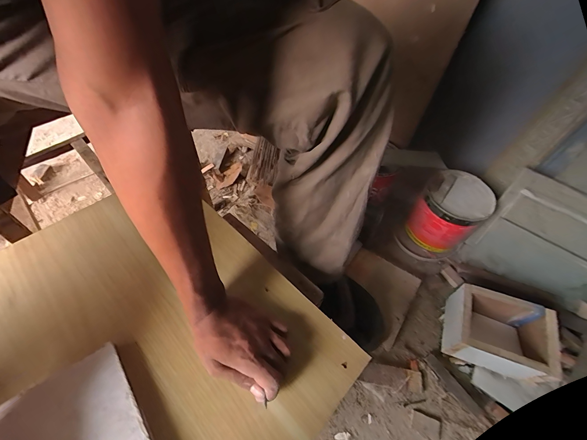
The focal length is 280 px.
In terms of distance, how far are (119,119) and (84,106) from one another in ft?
0.078

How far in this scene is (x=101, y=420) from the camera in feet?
0.962

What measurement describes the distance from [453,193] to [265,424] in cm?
65.5

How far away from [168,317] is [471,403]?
1.930ft

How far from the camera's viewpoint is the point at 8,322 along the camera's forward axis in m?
0.354

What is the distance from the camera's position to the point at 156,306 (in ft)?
1.256

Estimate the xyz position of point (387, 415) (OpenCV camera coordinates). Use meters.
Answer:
(0.177, 0.370, 0.531)

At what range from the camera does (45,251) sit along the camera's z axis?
41.5 cm

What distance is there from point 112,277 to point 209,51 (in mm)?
328

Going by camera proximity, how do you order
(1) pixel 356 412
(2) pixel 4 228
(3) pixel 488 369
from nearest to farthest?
(2) pixel 4 228, (1) pixel 356 412, (3) pixel 488 369

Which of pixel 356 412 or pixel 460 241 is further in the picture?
pixel 460 241

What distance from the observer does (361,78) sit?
25.1 cm

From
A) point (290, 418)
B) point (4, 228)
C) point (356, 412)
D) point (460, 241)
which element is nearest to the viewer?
point (290, 418)

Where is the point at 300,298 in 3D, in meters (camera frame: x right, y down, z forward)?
(0.011, 0.114, 0.407)

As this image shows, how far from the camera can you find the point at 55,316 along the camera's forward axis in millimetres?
364

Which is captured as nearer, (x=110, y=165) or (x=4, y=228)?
(x=110, y=165)

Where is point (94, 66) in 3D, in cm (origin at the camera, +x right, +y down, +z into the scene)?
(-12.7, -9.8, 17.9)

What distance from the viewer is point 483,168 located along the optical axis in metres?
0.812

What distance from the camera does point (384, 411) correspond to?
0.535 meters

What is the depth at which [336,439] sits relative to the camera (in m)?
0.504

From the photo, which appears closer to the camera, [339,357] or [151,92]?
[151,92]

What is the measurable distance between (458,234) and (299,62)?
0.619m

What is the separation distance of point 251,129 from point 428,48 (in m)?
0.757
